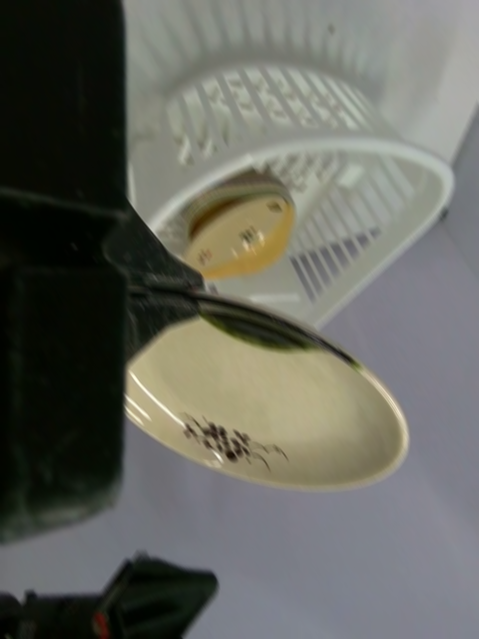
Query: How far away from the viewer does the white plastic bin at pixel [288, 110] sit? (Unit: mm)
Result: 325 mm
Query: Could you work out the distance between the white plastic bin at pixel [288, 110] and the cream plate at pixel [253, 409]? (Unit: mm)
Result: 255 mm
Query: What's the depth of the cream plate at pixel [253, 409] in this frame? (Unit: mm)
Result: 199 mm
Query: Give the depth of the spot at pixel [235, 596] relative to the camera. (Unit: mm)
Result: 571 mm
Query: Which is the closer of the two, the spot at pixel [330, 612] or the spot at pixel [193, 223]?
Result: the spot at pixel [193, 223]
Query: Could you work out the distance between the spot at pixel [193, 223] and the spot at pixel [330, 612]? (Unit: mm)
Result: 565 mm
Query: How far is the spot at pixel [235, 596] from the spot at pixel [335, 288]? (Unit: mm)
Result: 476 mm
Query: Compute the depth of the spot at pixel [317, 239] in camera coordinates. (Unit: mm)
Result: 583 mm
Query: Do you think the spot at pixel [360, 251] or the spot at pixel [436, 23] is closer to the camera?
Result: the spot at pixel [436, 23]
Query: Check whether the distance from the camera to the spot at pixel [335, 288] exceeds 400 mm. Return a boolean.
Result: true
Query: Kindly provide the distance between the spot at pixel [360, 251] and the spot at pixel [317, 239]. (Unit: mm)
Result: 85 mm
